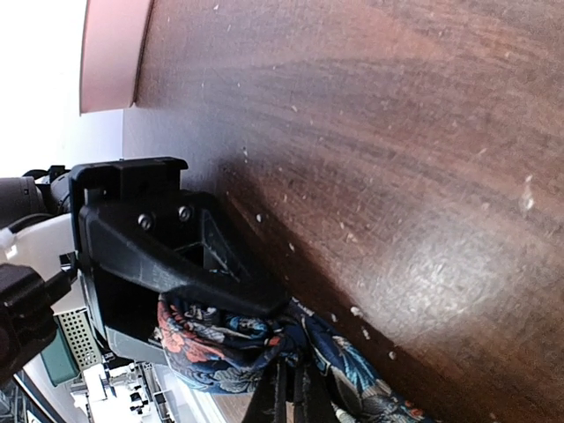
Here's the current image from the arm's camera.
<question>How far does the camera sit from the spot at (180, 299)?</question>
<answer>9.7cm</answer>
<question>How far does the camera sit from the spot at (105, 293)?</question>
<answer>11.4cm</answer>
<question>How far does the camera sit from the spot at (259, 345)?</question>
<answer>8.8cm</answer>
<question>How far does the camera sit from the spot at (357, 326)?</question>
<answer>8.0cm</answer>
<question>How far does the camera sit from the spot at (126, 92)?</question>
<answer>35.7cm</answer>
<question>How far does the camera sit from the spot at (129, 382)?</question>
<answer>287.6cm</answer>
